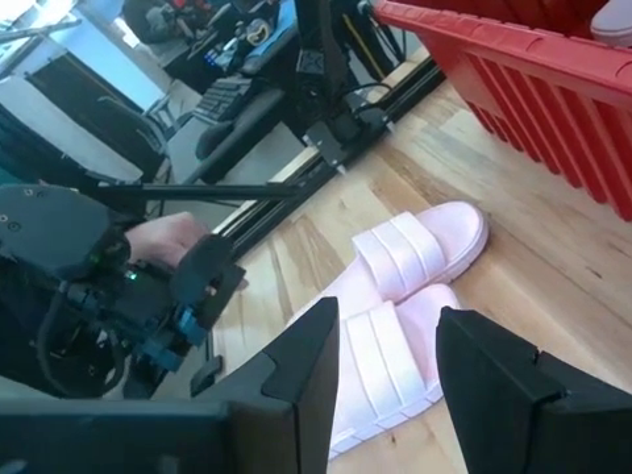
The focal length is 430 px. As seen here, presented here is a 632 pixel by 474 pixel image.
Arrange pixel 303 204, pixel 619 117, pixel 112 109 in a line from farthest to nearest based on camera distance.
pixel 112 109 > pixel 303 204 > pixel 619 117

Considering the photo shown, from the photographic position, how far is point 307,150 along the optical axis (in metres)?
0.850

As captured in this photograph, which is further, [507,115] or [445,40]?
[507,115]

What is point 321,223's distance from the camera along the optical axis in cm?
65.5

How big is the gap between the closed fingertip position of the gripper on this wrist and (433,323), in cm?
28.0

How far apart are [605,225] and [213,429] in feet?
1.313

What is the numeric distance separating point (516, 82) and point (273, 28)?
0.916 metres

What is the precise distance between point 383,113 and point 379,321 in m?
0.423

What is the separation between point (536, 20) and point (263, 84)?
0.728m

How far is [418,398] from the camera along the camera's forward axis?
33.8 cm

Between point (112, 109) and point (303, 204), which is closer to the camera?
point (303, 204)

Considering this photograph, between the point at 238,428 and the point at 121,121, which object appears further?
the point at 121,121

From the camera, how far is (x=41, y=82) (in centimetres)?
362.7

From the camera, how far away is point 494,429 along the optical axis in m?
0.070

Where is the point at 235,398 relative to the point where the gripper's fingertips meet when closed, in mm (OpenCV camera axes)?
(-29, 3, -49)

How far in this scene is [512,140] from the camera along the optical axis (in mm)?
451

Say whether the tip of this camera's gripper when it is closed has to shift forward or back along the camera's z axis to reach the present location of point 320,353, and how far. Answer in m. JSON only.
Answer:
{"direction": "back", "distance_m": 0.035}

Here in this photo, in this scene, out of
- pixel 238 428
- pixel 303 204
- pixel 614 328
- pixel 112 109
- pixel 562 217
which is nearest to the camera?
pixel 238 428

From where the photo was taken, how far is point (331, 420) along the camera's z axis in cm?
9.0

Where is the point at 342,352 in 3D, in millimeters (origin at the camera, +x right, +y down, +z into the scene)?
(24, 101, 374)

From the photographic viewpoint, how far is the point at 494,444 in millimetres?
70

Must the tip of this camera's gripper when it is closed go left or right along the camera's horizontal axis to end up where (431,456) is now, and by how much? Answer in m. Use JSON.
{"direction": "right", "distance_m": 0.071}

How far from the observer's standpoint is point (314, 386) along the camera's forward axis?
2.68 inches

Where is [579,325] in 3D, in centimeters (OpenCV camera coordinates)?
(20.1, 6.8, 30.9)

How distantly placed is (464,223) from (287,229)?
0.355 m

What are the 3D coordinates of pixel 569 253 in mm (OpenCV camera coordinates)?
(218, 14, 351)

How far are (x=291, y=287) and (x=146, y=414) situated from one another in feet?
1.847
